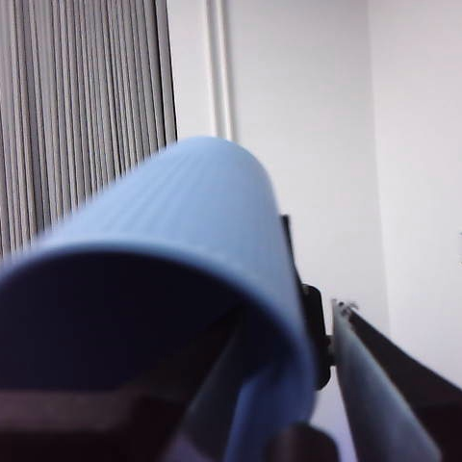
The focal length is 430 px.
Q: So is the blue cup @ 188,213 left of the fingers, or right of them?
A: Going by the photo, left.
